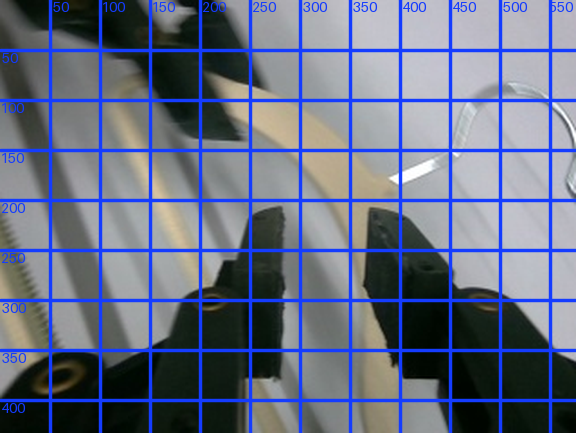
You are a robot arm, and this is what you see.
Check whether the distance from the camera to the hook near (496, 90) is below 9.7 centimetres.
no
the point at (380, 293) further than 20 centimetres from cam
no
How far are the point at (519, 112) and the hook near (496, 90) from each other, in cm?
around 1.7 centimetres
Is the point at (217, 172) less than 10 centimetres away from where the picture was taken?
no
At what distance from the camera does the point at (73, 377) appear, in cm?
around 6.1 centimetres
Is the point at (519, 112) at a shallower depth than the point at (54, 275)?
no
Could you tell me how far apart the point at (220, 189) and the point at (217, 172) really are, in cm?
around 0.9 centimetres
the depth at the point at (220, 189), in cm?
around 18.1 centimetres
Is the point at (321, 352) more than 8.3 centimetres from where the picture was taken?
yes
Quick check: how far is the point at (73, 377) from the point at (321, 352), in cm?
around 11.3 centimetres
